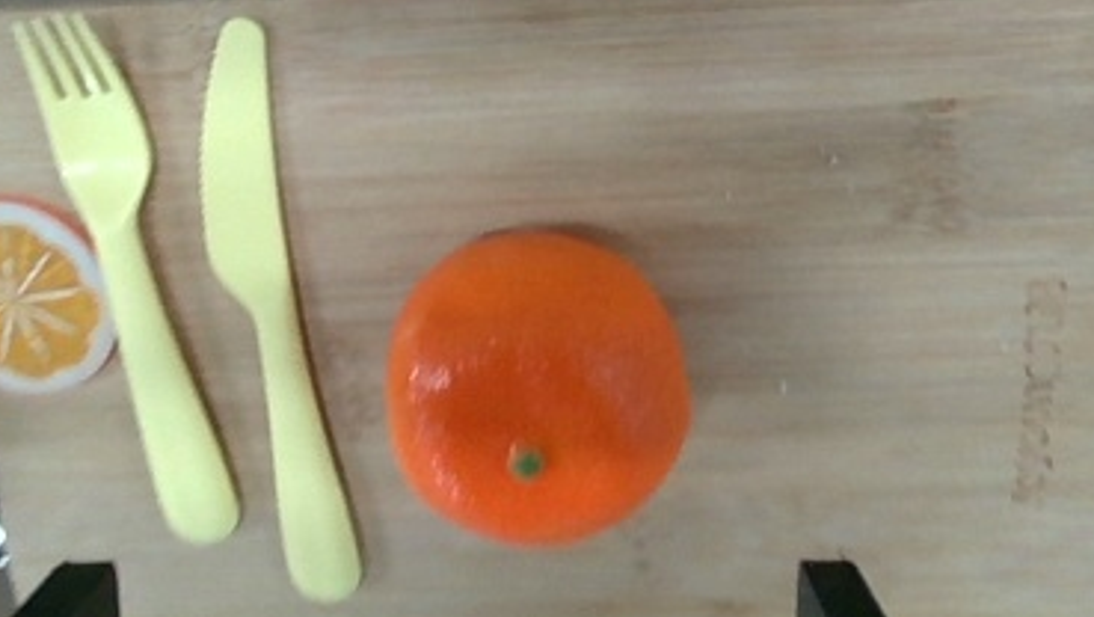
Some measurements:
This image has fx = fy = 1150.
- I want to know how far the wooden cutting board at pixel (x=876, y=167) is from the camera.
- approx. 29.1 centimeters
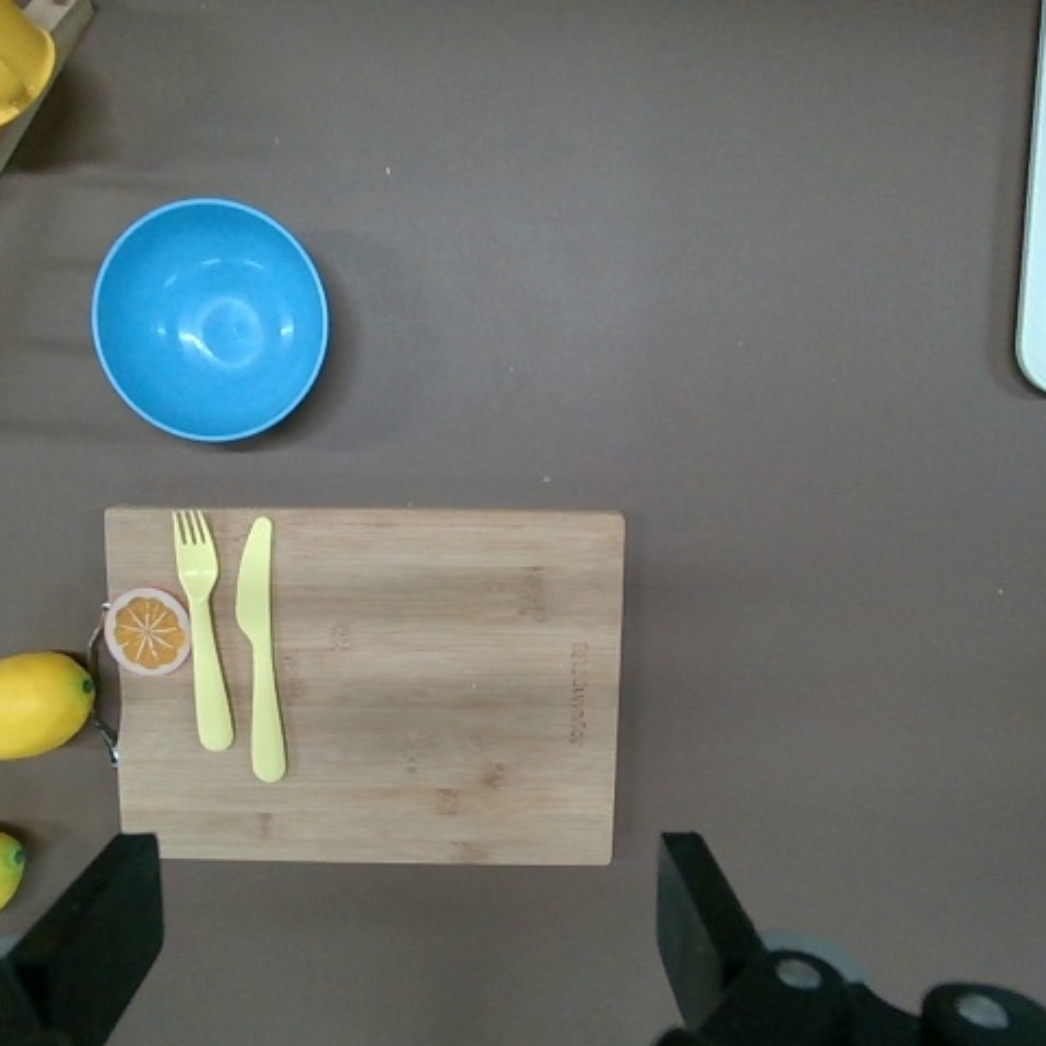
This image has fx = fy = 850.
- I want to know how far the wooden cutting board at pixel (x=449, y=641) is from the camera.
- approx. 54.4 centimeters
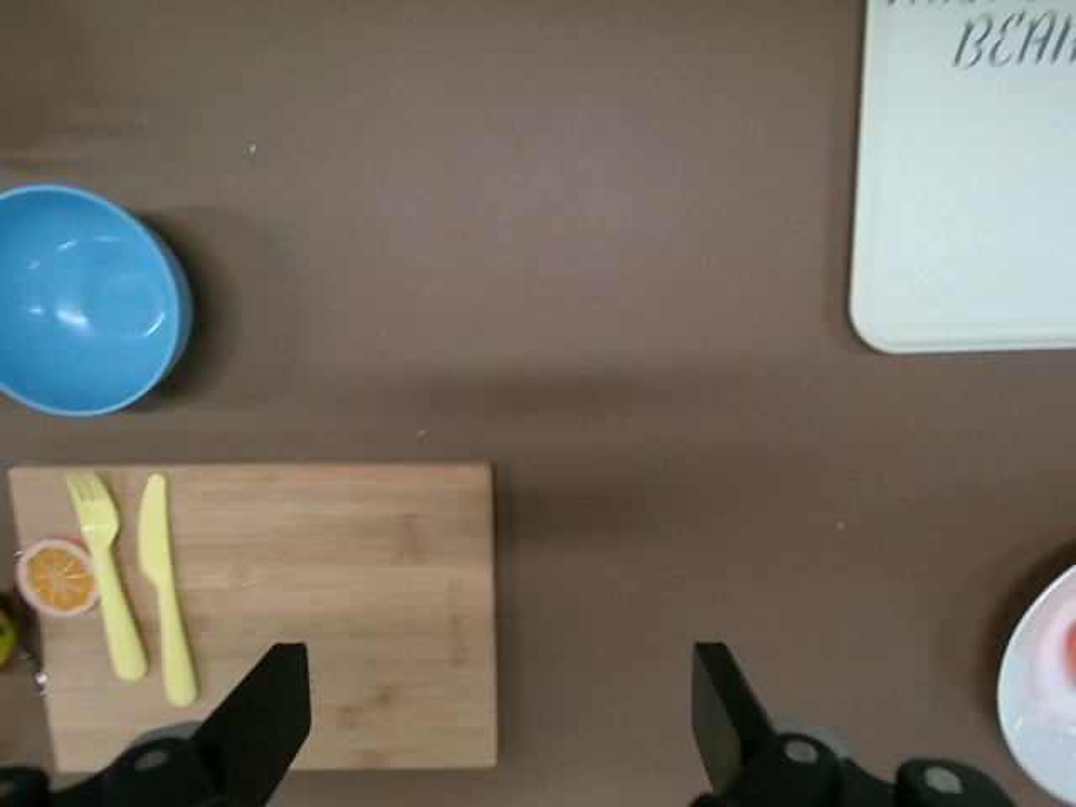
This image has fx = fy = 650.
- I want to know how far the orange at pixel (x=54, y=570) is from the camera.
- approx. 45.1 centimeters
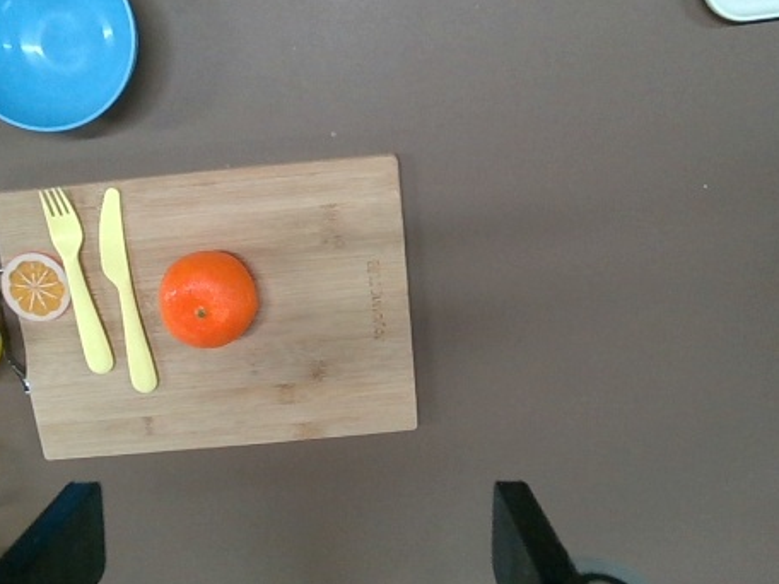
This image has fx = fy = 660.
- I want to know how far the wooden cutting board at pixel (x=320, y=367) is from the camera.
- approx. 56.1 centimeters
